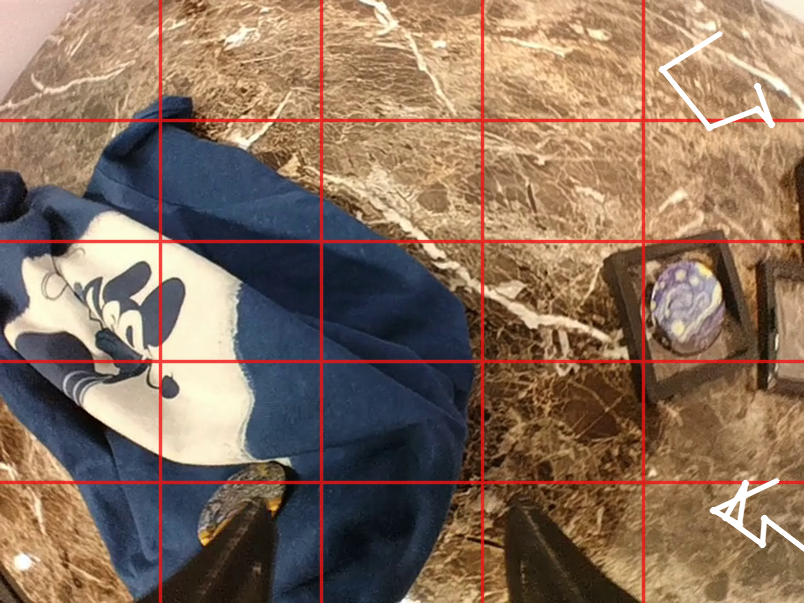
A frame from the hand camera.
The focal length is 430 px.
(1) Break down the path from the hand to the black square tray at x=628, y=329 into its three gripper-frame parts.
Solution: 10.5 cm right / 0.2 cm up / 8.7 cm forward
